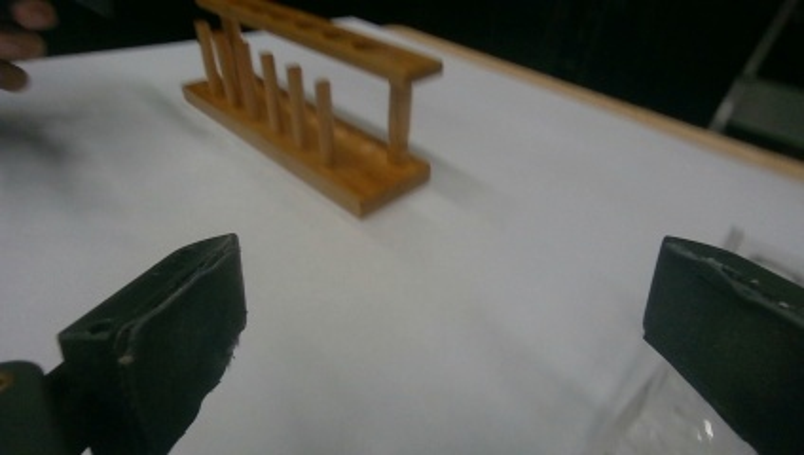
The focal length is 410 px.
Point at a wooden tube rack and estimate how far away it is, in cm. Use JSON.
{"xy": [361, 167], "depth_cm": 27.8}
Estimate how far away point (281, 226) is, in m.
0.249
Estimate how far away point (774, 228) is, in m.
0.280
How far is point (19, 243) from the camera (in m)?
0.224
